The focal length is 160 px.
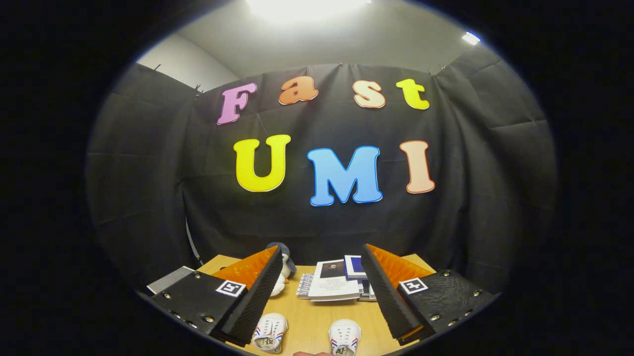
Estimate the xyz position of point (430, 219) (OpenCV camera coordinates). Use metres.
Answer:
(0.580, 0.215, 0.716)

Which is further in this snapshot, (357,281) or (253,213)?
(253,213)

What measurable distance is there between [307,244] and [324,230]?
0.412 feet

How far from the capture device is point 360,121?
758 mm

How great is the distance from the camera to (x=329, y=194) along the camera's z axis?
76.6cm

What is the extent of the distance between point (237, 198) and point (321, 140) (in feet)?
1.903

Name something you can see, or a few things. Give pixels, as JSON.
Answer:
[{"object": "small plush toy", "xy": [281, 279]}, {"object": "wooden table", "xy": [317, 316]}]

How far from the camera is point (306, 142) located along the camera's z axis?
2.566 feet

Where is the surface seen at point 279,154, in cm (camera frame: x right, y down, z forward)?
(-21.8, -17.6, 79.0)

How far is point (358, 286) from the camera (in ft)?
1.416

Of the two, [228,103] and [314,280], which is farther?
[228,103]

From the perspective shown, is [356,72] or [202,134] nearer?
[356,72]

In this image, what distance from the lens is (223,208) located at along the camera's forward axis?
0.828m

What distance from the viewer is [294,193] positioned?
0.782 meters

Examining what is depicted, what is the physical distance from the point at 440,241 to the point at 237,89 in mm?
1732

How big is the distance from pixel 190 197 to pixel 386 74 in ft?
5.322

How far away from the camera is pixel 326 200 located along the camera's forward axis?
2.508ft

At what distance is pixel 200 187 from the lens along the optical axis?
85.1cm
